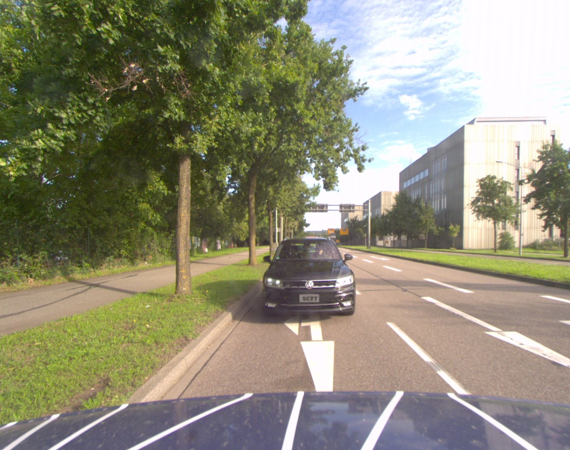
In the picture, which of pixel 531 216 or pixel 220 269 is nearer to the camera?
pixel 220 269

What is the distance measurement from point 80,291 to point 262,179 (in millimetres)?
12642

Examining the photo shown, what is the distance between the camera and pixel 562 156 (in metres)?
24.5

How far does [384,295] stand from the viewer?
8424 millimetres

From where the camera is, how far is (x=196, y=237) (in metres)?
27.9

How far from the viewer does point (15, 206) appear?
11023mm

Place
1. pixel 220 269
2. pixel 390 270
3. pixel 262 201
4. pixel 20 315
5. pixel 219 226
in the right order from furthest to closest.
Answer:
pixel 219 226 → pixel 262 201 → pixel 220 269 → pixel 390 270 → pixel 20 315

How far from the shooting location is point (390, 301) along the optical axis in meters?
7.65

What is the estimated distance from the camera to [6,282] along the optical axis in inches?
314

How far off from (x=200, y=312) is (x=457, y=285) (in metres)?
8.58

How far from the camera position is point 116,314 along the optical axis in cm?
641

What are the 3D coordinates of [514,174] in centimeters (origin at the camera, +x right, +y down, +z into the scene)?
(4306, -944, 5309)

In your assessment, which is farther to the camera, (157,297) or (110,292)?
(110,292)

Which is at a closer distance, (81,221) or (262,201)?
(81,221)

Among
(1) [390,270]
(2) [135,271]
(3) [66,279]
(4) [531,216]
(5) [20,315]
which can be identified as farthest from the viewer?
(4) [531,216]

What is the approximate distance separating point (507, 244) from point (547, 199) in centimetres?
2937

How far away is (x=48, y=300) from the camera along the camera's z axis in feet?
25.1

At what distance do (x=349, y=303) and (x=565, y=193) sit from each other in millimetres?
30889

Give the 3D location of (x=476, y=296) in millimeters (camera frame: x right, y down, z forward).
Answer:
(5392, 1996, 7766)

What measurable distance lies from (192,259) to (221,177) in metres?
11.2

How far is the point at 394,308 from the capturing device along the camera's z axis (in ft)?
22.3

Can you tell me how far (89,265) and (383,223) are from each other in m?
71.3

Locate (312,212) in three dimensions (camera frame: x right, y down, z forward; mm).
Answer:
(4033, -1749, 42061)
